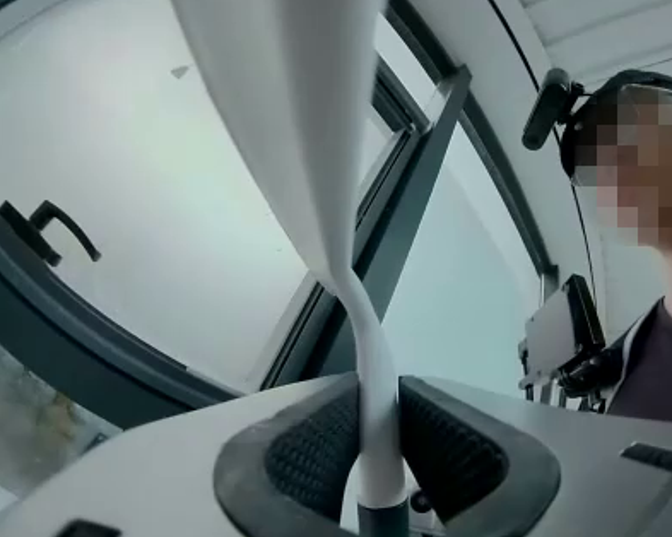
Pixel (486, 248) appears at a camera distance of 979 millimetres.
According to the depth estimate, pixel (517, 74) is 858 millimetres from the camera.
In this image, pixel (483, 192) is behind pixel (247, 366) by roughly 664 millimetres.
